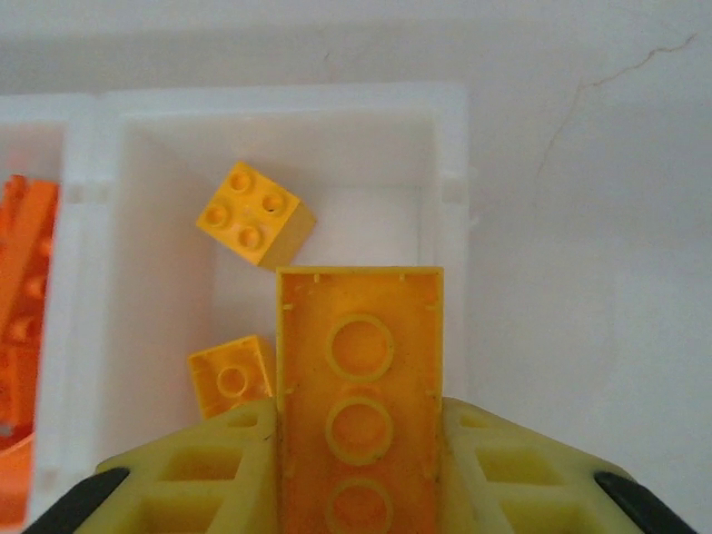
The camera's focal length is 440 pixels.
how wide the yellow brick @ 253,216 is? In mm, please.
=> It measures about 31 millimeters.
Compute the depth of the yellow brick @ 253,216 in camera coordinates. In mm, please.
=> 172 millimeters or so.
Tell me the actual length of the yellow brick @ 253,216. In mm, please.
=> It comes to about 44 millimeters.
